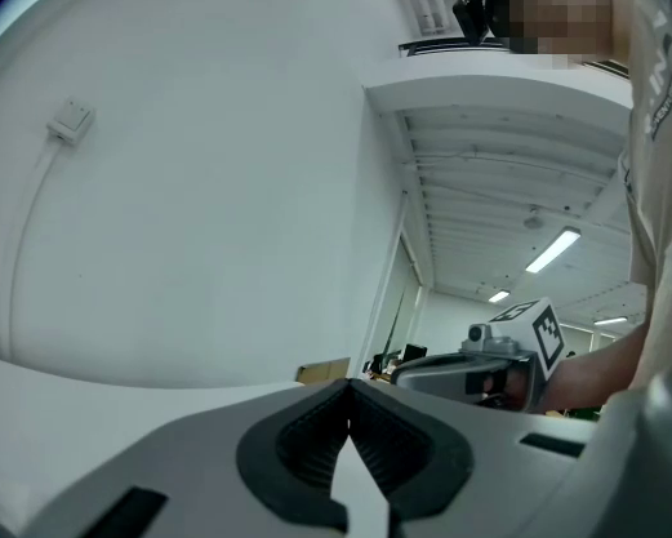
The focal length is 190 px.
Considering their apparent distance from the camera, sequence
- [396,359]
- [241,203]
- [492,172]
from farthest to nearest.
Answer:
1. [396,359]
2. [492,172]
3. [241,203]

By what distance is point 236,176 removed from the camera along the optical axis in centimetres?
52.0

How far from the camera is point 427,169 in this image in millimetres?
1677

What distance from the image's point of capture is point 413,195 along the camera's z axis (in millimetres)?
1847

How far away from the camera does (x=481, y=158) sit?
1.237m

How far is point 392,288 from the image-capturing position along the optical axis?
256.5 cm

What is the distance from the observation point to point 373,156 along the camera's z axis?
47.06 inches

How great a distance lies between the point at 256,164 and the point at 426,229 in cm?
245.7

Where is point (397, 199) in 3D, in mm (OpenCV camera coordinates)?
(573, -664, 1738)

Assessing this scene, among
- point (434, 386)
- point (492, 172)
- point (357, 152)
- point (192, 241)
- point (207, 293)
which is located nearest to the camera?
point (434, 386)

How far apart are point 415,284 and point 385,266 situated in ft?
7.711

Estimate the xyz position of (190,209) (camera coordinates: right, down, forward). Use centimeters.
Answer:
(-37.2, -15.6, 43.2)

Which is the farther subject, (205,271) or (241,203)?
(241,203)

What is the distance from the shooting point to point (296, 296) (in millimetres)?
815

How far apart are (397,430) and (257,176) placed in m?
0.685

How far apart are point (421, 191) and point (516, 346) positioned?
2.142 metres

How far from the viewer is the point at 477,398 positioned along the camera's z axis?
0.402ft

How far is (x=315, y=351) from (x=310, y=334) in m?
0.132

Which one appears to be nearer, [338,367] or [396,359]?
[338,367]

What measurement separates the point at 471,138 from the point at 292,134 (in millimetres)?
1428

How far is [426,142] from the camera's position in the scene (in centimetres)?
142.6

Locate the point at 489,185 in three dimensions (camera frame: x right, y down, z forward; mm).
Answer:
(1427, -826, 1470)

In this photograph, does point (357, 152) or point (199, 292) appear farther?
point (357, 152)
